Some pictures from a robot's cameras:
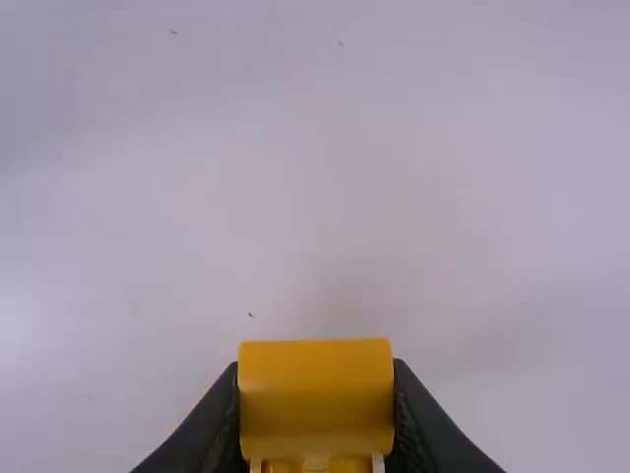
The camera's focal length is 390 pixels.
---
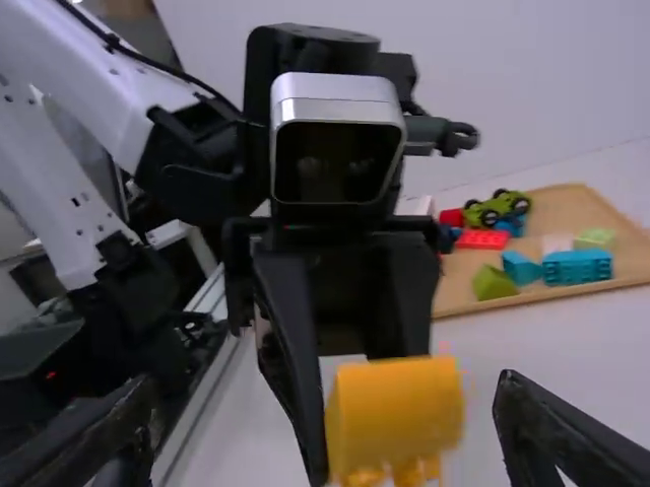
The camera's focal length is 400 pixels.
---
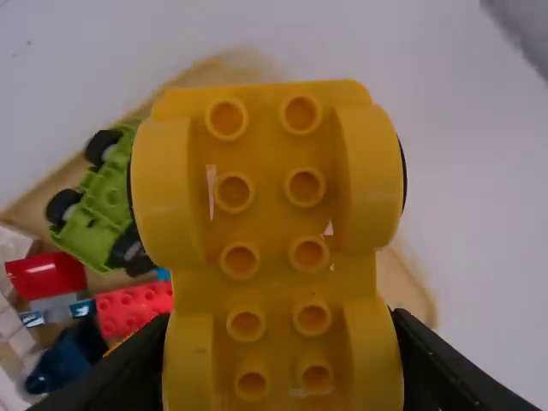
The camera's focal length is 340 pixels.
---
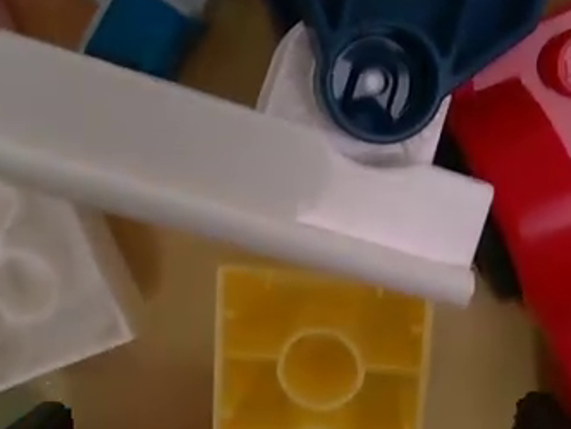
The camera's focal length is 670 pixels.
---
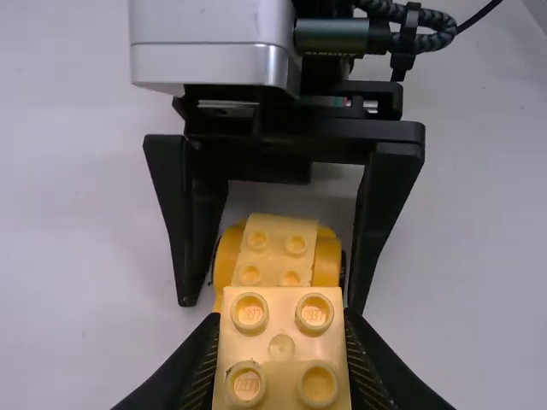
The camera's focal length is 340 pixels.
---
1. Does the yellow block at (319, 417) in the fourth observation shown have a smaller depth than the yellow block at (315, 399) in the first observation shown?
no
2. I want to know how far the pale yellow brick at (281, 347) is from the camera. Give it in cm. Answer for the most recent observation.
8.6cm
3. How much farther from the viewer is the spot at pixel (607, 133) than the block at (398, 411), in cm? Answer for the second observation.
60.2cm
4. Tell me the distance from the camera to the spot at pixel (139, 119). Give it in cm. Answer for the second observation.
24.1cm
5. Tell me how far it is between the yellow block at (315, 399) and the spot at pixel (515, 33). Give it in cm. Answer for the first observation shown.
22.7cm
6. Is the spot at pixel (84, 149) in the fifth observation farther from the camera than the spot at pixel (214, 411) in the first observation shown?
yes
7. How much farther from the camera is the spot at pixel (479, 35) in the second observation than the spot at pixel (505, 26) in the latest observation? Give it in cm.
34.7cm
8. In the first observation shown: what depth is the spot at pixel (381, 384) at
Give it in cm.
7.7cm
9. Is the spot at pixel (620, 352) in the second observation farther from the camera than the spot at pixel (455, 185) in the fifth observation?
yes
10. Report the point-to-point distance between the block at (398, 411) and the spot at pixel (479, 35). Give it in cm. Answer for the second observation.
73.0cm
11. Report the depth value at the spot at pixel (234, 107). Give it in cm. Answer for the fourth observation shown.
7.7cm
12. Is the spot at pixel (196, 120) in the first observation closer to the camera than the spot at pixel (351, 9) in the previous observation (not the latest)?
no
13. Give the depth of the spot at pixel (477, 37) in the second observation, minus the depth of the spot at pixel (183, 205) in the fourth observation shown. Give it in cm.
58.4cm
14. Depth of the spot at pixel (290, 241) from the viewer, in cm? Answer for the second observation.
16.5cm
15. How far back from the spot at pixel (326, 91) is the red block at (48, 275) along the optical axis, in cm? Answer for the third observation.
14.5cm
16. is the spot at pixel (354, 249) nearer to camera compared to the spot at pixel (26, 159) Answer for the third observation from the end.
yes
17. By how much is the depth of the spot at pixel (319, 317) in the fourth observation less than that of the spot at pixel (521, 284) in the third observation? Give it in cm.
15.0cm
